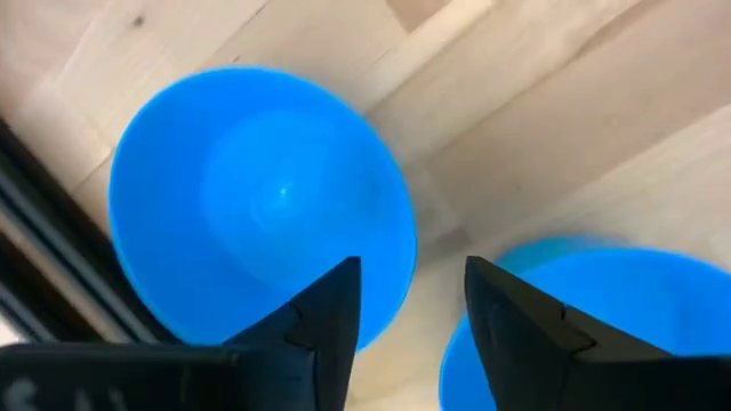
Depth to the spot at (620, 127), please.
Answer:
roughly 15.8 cm
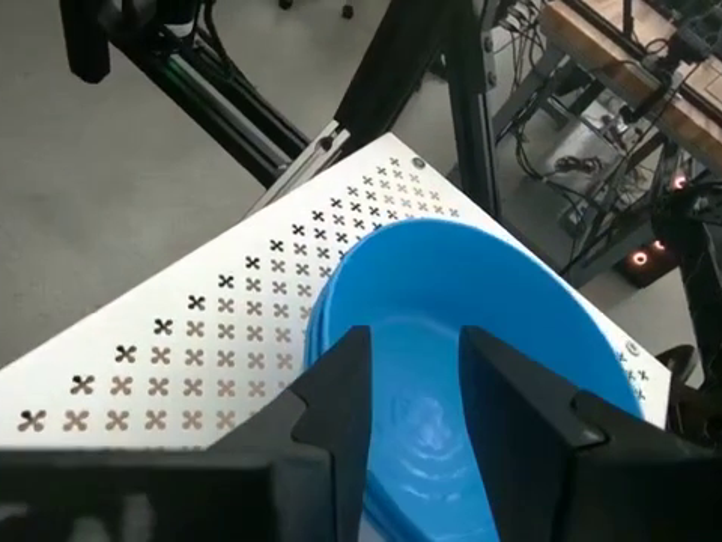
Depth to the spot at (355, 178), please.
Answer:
roughly 28.0 cm
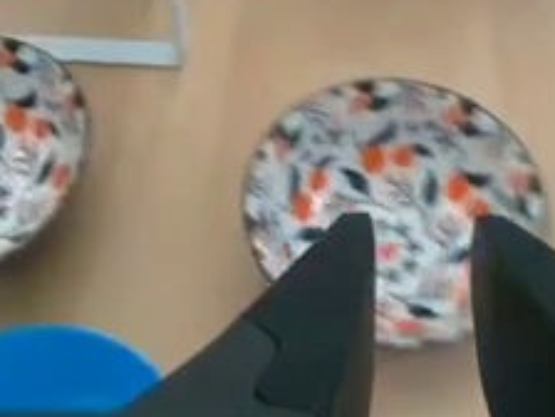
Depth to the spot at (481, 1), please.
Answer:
roughly 47.6 cm
